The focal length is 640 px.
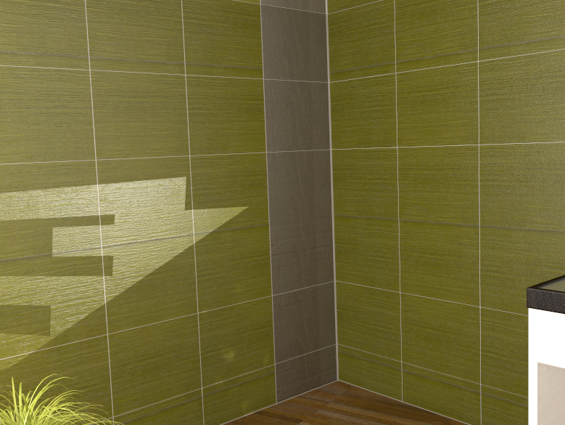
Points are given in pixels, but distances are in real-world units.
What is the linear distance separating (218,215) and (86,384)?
3.57 ft

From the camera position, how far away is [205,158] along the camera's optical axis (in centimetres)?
342

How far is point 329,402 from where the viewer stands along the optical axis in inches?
151

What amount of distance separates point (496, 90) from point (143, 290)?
2.01m

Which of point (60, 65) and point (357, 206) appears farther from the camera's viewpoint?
point (357, 206)

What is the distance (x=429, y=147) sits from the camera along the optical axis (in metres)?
3.49

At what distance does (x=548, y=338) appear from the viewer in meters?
1.66

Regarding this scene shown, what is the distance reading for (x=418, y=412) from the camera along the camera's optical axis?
3.65 meters

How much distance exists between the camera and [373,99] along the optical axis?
12.3 feet

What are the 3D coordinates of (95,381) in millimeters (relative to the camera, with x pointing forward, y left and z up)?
(3073, 895, -808)

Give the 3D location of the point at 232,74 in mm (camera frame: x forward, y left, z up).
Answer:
(3514, 274, 753)

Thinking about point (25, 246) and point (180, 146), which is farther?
point (180, 146)

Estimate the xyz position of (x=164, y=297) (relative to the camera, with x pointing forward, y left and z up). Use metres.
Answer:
(3.30, 0.61, -0.44)

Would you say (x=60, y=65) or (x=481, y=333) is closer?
(x=60, y=65)

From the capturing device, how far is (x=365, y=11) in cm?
373

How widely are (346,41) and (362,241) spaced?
1211 mm

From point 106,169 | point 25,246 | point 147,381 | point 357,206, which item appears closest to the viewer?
point 25,246

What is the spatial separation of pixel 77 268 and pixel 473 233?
1.98 m

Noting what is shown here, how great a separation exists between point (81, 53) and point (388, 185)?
71.5 inches

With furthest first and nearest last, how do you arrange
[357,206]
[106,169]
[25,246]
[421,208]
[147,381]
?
[357,206]
[421,208]
[147,381]
[106,169]
[25,246]

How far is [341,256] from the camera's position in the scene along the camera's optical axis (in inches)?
160

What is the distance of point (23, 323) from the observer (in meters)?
2.83

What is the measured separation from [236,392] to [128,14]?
6.90 ft
